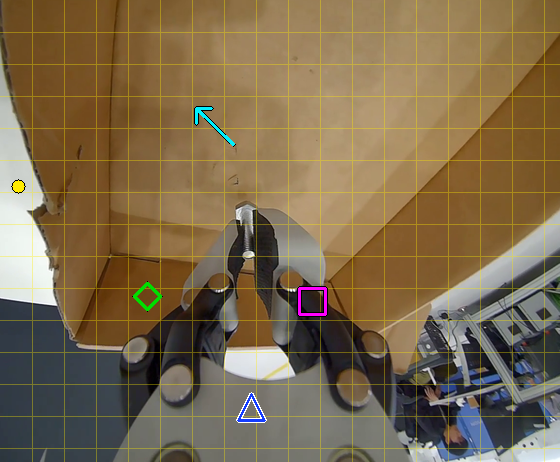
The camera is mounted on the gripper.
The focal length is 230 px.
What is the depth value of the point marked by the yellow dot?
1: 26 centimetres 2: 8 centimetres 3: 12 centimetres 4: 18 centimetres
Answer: 3
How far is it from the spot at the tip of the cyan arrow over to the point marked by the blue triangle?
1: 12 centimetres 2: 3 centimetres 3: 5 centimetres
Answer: 1
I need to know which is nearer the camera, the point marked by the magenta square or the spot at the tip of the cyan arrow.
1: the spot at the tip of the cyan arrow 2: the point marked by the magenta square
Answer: 2
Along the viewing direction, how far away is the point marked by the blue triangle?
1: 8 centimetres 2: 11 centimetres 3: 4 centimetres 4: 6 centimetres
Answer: 4
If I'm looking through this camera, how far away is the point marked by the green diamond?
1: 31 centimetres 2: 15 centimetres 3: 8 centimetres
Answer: 2
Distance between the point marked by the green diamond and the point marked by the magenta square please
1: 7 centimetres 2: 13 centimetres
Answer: 2
